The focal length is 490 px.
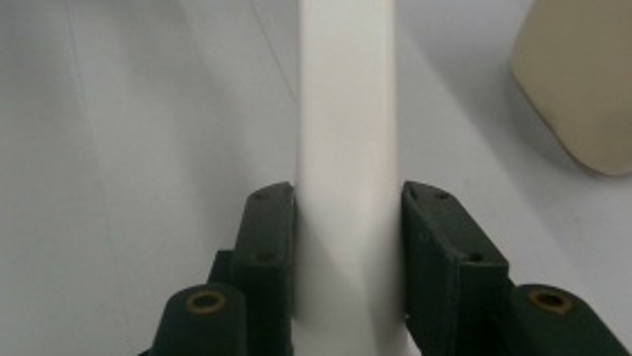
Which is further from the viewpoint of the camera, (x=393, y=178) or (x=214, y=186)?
(x=214, y=186)

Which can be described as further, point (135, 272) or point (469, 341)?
point (135, 272)

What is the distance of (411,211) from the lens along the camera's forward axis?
0.273 ft

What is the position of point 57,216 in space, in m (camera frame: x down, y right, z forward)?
(0.015, -0.105, 0.193)

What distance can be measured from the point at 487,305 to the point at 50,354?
6.19 inches

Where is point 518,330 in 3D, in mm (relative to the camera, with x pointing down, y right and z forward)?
(20, 27, 64)

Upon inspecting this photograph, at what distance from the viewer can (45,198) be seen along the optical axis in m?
0.20

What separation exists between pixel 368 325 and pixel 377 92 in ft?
0.13

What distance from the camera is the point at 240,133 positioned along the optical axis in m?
0.22

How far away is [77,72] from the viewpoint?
23.2 centimetres

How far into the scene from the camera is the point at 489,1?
0.26 m

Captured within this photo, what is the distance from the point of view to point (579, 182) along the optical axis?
206 millimetres

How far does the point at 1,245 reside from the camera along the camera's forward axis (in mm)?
185

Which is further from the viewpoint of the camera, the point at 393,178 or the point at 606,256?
the point at 606,256

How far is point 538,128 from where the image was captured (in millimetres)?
221

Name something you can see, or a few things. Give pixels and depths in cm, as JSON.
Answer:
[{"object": "plastic tube", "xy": [346, 153], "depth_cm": 8.3}]

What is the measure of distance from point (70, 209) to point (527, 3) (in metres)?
0.25

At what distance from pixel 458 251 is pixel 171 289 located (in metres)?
0.14
